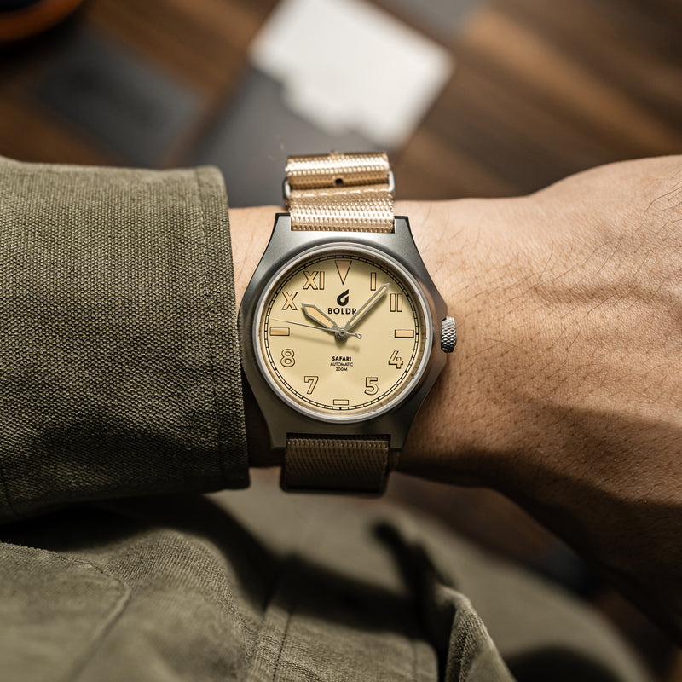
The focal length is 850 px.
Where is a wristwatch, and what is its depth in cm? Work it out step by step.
Pixel: (341, 326)
Edges: (338, 490), (343, 155)
Apparent span = √((343 - 338)² + (490 - 155)²) = 335 px
True span ≈ 6.4 cm
Depth = focal length · true span / apparent span = 850 · 6.4 / 335 = 16.2 cm
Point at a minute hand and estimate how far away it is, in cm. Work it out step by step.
Pixel: (367, 306)
Edges: (345, 329), (388, 284)
Apparent span = √((388 - 345)² + (329 - 284)²) = 62 px
True span ≈ 1.2 cm
Depth = focal length · true span / apparent span = 850 · 1.2 / 62 = 16.5 cm
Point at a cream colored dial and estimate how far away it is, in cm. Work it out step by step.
Pixel: (343, 333)
Edges: (256, 349), (428, 318)
Apparent span = √((428 - 256)² + (349 - 318)²) = 175 px
True span ≈ 3.3 cm
Depth = focal length · true span / apparent span = 850 · 3.3 / 175 = 16.0 cm
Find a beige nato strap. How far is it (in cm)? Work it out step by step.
Pixel: (338, 210)
Edges: (336, 489), (341, 154)
Apparent span = √((341 - 336)² + (489 - 154)²) = 335 px
True span ≈ 6.6 cm
Depth = focal length · true span / apparent span = 850 · 6.6 / 335 = 16.7 cm
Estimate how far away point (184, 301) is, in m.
0.15
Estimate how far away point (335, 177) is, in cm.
16.6
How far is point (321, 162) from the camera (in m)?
0.17
